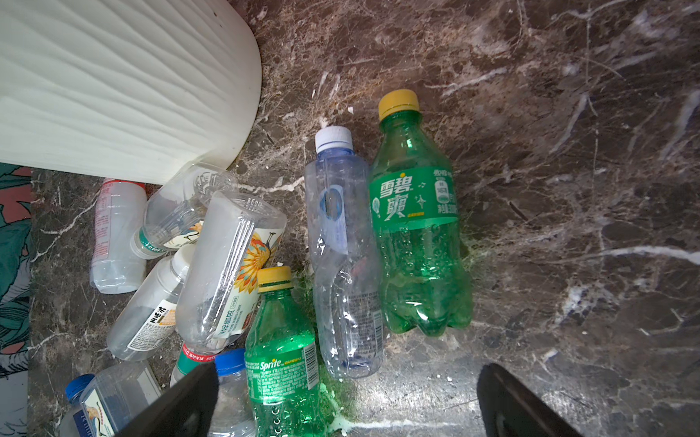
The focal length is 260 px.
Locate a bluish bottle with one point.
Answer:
[340,249]

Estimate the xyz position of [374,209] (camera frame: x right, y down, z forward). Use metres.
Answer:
(0.017, -0.006, 0.186)

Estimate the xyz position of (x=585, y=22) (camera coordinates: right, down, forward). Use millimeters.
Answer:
(166, -129, 192)

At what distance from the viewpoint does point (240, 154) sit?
1.034 ft

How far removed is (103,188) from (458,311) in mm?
439

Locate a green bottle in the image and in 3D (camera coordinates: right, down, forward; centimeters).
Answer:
(419,228), at (4.4, 0.6, 16.6)

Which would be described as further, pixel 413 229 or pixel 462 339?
pixel 462 339

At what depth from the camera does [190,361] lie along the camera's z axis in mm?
254

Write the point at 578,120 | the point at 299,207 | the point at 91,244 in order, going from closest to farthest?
the point at 578,120, the point at 299,207, the point at 91,244

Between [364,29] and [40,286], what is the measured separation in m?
0.716

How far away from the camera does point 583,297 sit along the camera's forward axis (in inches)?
6.99

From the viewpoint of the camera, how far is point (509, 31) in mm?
211

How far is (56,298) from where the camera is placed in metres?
0.466

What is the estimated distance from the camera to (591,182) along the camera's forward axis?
182 millimetres

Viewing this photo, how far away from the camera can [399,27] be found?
0.249 meters

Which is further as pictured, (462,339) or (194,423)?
(462,339)

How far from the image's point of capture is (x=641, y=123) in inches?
6.88

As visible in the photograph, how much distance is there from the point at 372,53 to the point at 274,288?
0.736ft

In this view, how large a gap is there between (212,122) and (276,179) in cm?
8.0
